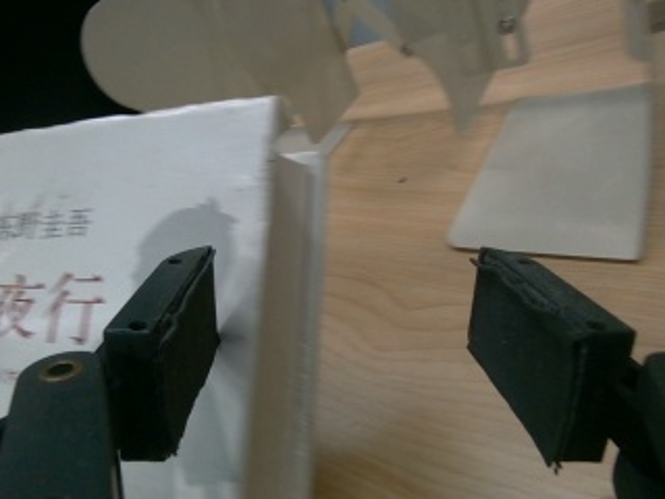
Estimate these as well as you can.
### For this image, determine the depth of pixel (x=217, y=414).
9.4 cm.

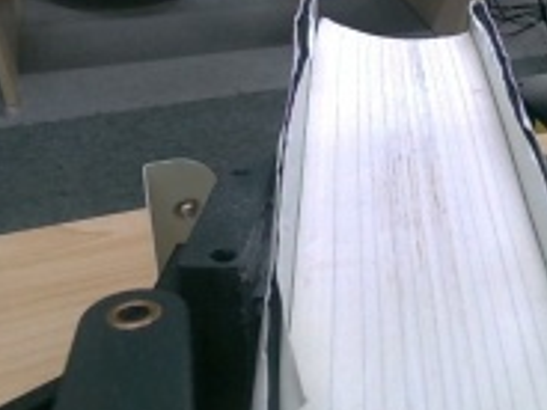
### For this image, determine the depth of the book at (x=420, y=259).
9.2 cm.

